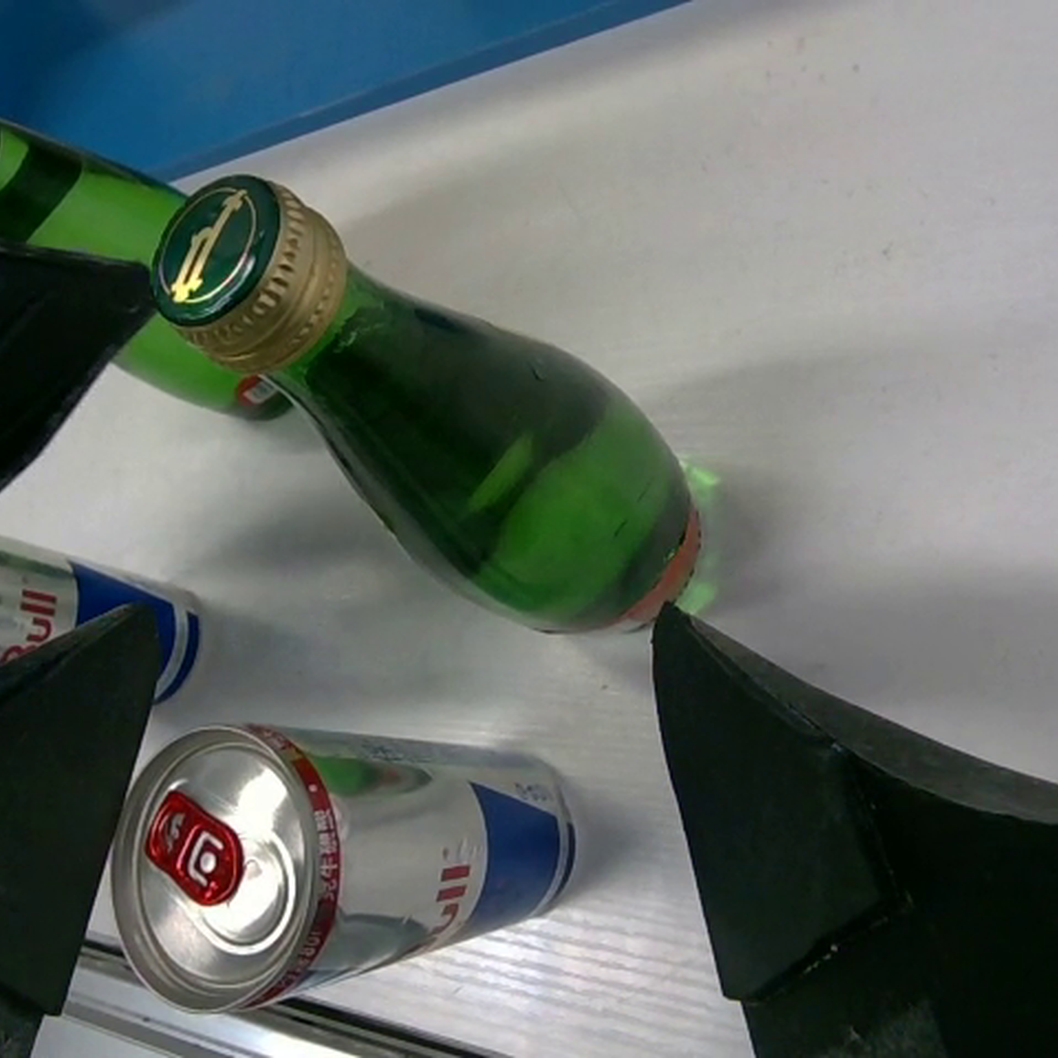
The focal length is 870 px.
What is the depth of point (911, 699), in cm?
22.9
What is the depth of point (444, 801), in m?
0.20
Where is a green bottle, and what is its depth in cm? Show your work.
Pixel: (514, 472)
Endpoints: (362, 493), (486, 324)
Span in pixels = √((486 − 362)² + (493 − 324)²) = 210 px
Actual span ≈ 4.1 cm
Distance = focal length × actual span / span in pixels = 870 × 4.1 / 210 = 17.0 cm
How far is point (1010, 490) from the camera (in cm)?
23.0
